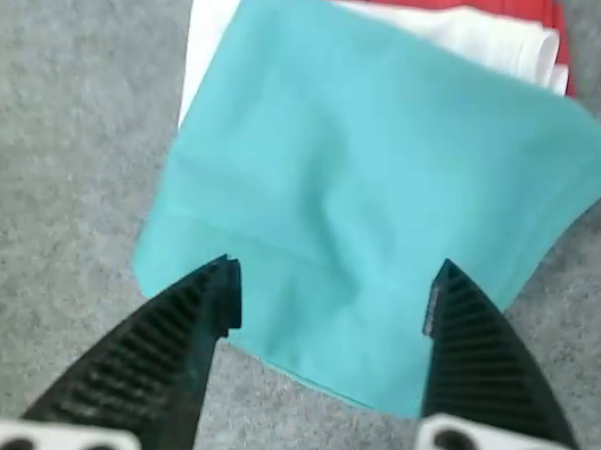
Prompt: Which one is closer up, the surface at x=5, y=72 or the surface at x=66, y=383? Reply in plain English.
Response: The surface at x=66, y=383 is closer to the camera.

Prompt: Which one is closer up, the surface at x=58, y=191 or the surface at x=467, y=228? Reply in plain English.
Response: The surface at x=467, y=228 is closer to the camera.

Prompt: Which one is closer up, the surface at x=367, y=400 or the surface at x=26, y=231? Reply in plain English.
Response: The surface at x=367, y=400 is closer to the camera.

